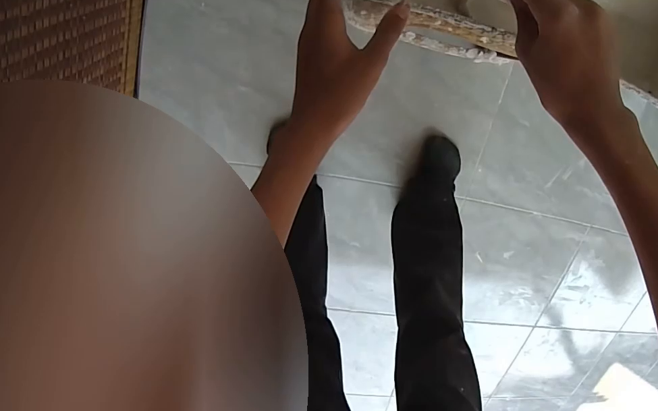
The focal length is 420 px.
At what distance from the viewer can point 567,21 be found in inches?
7.98

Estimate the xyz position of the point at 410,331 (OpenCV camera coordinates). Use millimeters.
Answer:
(134, 210, 658)

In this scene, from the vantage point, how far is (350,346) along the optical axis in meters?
1.255

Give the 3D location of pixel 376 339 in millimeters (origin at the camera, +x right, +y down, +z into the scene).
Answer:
(142, 415, 1232)

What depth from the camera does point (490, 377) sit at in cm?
132.7

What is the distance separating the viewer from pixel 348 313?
3.901 ft

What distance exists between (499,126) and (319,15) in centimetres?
71.0

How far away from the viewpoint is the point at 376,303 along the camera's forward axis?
1.144 metres

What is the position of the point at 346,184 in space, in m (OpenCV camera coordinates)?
(0.041, -0.050, 0.973)

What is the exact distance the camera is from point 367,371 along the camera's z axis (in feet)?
4.227

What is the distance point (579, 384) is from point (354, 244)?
48.27 inches

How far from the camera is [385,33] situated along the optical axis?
0.306 meters

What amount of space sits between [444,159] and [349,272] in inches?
15.65

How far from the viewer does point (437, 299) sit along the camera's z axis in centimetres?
66.2

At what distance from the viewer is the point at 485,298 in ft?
3.709

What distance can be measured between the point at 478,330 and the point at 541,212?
48.1 centimetres
